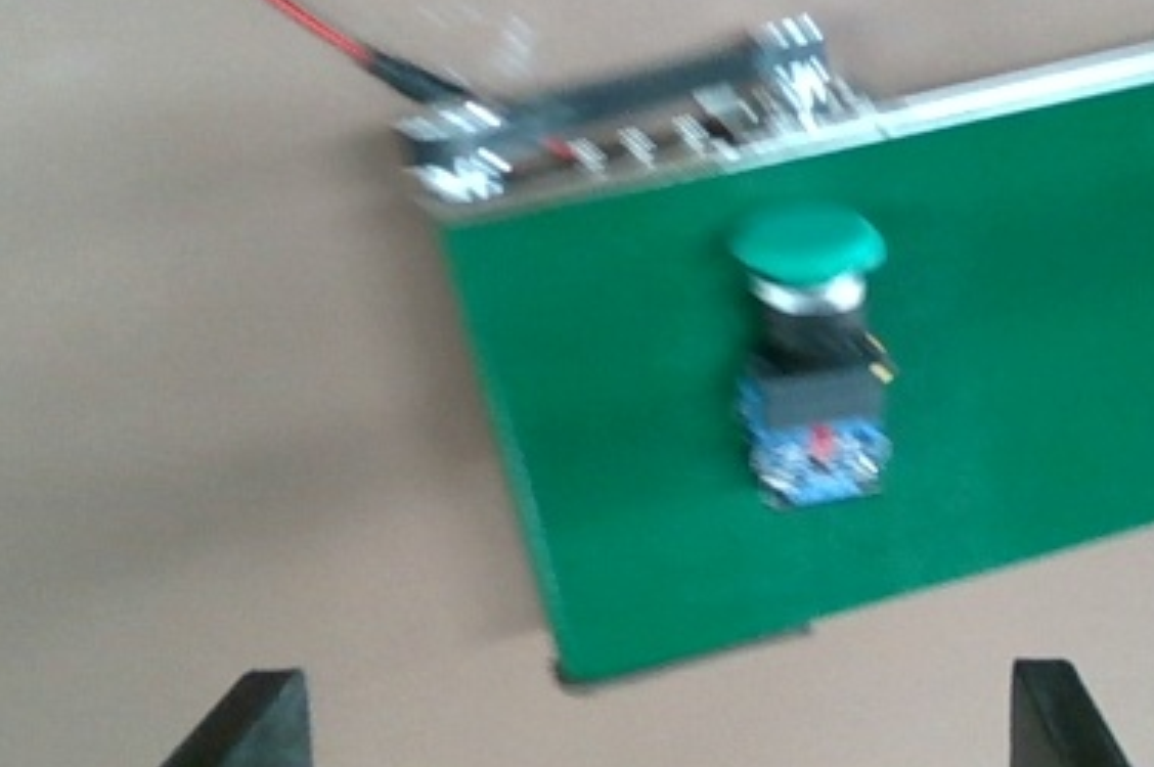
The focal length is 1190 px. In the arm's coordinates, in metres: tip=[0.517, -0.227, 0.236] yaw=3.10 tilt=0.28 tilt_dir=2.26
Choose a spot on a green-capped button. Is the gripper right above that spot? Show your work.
Green-capped button: at (799, 243)
Spot straight below the gripper: (585, 291)
Error right in the picture ≈ 0.059 m
Error up in the picture ≈ 0.011 m
Picture right, in the arm's axes = (cos(yaw), sin(yaw)) = (cos(3.10), sin(3.10)) = (-0.999, 0.042)
Picture up, in the arm's axes = (-sin(yaw), cos(yaw)) = (-0.042, -0.999)
Move = error right × picture right + error up × picture up = 0.059 × (-0.999, 0.042) + 0.011 × (-0.042, -0.999) = (-0.059, -0.009) m
New position = tip + move = (0.517, -0.227) + (-0.059, -0.009) = (0.458, -0.236) m
Length of the move = √((-0.059)² + (-0.009)²) = 0.060 m
Lined up (within 0.02 m)? 0.060 ≥ 0.02, so no
